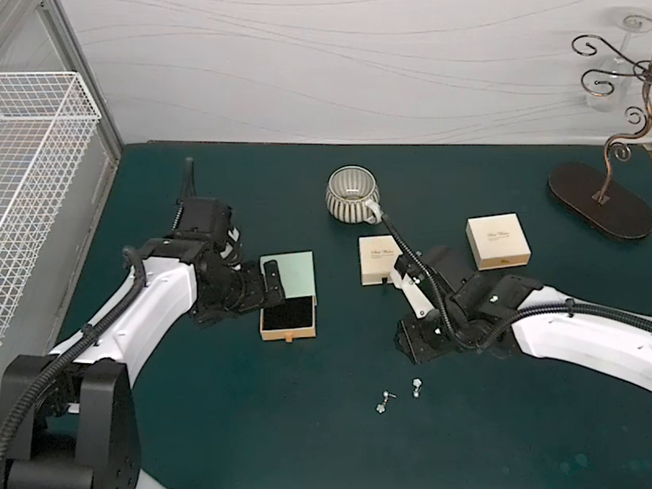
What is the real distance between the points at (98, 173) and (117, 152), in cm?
6.1
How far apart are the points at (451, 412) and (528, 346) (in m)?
0.31
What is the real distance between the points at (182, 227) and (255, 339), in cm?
29.6
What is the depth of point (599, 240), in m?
1.11
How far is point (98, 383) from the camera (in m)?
0.45
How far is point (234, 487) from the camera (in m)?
0.83
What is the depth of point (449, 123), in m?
1.22
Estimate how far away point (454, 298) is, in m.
0.68
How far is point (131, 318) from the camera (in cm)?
52.6
